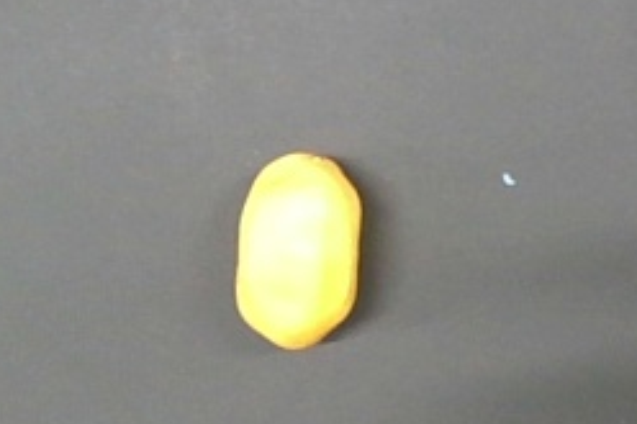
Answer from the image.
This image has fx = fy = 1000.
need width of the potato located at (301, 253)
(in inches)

It's about 2.3 inches across.

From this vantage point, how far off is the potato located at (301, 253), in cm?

Roughly 45.9 centimetres.

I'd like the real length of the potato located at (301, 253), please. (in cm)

It's 9.5 centimetres long.

